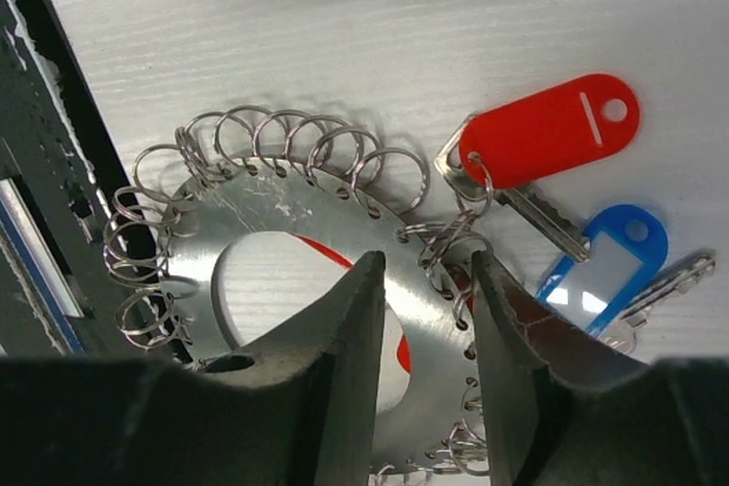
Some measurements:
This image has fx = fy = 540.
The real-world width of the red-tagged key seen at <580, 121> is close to 21 mm.
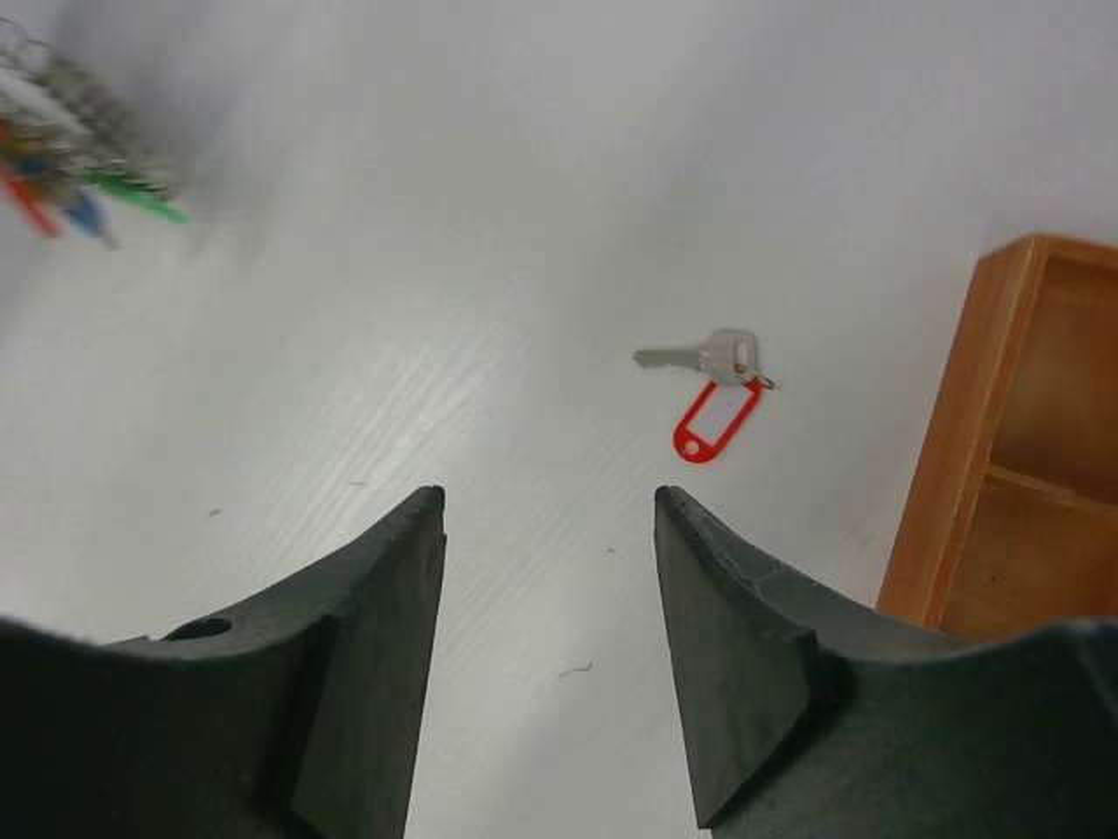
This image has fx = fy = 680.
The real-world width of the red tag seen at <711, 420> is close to 22 mm.
